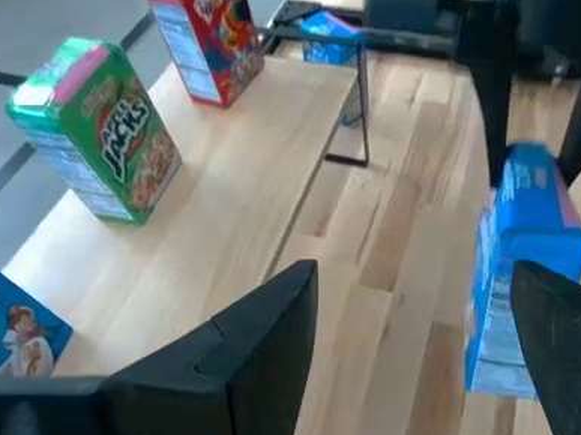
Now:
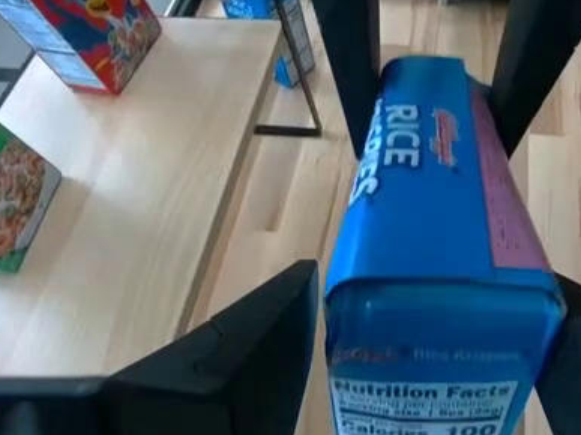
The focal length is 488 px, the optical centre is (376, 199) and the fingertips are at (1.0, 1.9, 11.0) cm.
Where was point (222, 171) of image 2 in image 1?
[306, 172]
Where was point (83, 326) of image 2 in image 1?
[191, 269]
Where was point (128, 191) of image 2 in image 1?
[230, 178]
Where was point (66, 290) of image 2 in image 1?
[180, 243]
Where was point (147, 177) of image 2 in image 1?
[246, 170]
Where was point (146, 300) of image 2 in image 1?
[241, 257]
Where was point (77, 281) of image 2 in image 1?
[188, 237]
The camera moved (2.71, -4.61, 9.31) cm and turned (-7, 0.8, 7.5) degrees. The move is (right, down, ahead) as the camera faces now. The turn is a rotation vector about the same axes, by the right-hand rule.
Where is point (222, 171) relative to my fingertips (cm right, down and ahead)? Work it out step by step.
Same point in image 1: (306, 172)
Lens distortion: small
With the camera's turn undone = (306, 172) rotated by (7, -0.8, -7.5) degrees = (291, 122)
Shift in x = 291 − 222 = 69 px
Pixels from centre = 291 − 376 = -85 px
Depth = (focal length × move right − pixels from centre × move ahead) / shift = (488 × 2.71 − (-85) × 9.31) / 69 = (1322.48 − (-791.35)) / 69 = 2113.83 / 69 = 30.6 cm
Right of the camera = (x − centre x) × depth / focal length = (222 − 376) × 30.6 / 488 = -9.7 cm
Down from the camera = (y − centre y) × depth / focal length = (171 − 199) × 30.6 / 488 = -1.8 cm
From the fingertips = (right, down, depth) − fingertips = (-9.7, -1.8, 30.6) − (1.0, 1.9, 11.0) = (-10.7, -3.7, 19.6) cm
Between the fingers? no
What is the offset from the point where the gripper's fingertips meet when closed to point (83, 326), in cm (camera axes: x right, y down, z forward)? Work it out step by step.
Same point in image 1: (191, 269)
Lens distortion: small
With the camera's turn undone = (191, 269) rotated by (7, -0.8, -7.5) degrees = (192, 233)
Shift in x = 192 − 83 = 109 px
Pixels from centre = 192 − 376 = -184 px
Depth = (focal length × move right − pixels from centre × move ahead) / shift = (488 × 2.71 − (-184) × 9.31) / 109 = (1322.48 − (-1713.04)) / 109 = 3035.52 / 109 = 27.8 cm
Right of the camera ≈ -16.9 cm
Down from the camera ≈ 7.3 cm
From the fingertips = (right, down, depth) − fingertips = (-16.9, 7.3, 27.8) − (1.0, 1.9, 11.0) = (-17.9, 5.4, 16.8) cm
Between the fingers? no
